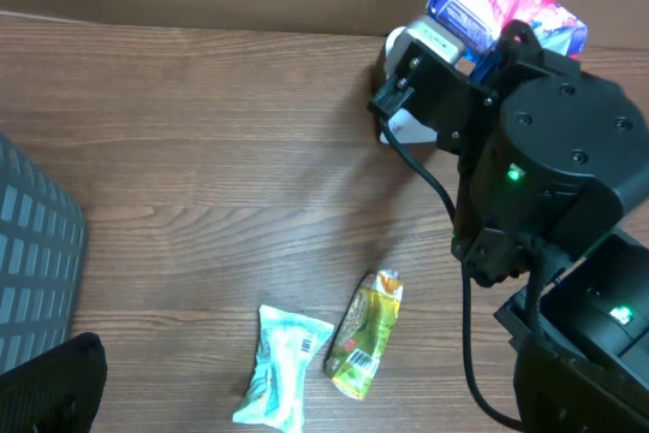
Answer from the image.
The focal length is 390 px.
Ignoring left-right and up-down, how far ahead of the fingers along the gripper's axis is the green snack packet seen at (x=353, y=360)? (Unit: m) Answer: approx. 0.229 metres
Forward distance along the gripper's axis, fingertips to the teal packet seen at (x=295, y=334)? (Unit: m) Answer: approx. 0.260 metres
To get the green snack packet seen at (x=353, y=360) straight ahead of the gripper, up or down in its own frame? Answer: down
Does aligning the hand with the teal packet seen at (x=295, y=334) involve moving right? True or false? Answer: false
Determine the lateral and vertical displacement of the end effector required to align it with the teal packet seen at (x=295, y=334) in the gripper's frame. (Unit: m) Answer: left 0.011 metres; down 0.234 metres
